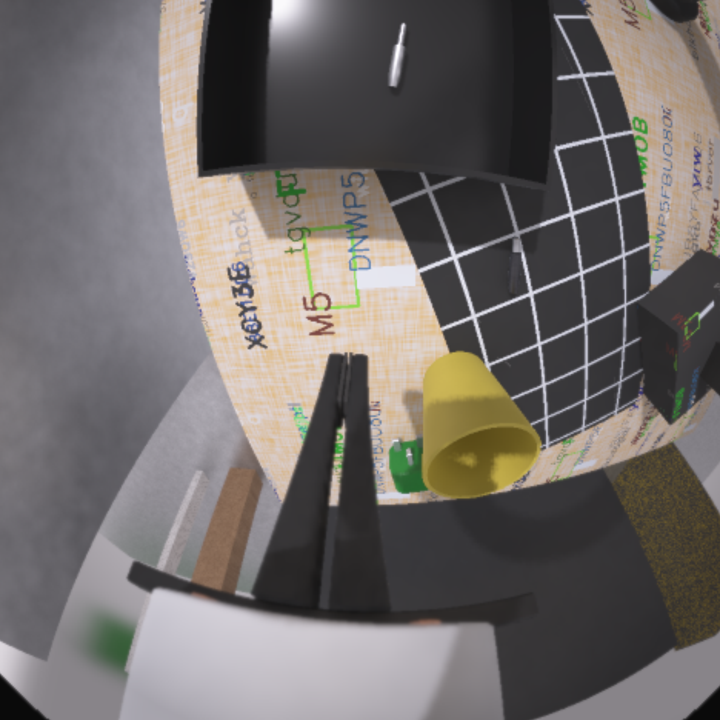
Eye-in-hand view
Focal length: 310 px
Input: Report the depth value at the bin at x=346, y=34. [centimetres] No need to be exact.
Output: The depth of the bin at x=346, y=34 is 11 centimetres.
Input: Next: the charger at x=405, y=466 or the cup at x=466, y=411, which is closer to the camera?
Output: Out of the charger at x=405, y=466 and the cup at x=466, y=411, closest to the camera is the cup.
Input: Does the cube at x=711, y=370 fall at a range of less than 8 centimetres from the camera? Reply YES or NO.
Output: NO
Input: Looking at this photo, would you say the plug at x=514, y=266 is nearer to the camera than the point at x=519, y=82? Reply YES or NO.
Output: NO
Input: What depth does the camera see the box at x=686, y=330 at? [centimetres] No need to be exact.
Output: Seen from the camera, the box at x=686, y=330 lies at a depth of 15 centimetres.
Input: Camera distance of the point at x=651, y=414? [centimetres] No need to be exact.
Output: The point at x=651, y=414 has a depth from the camera of 29 centimetres.
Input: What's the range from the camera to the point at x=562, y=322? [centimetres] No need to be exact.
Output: The distance between the lens and the point at x=562, y=322 is 22 centimetres.
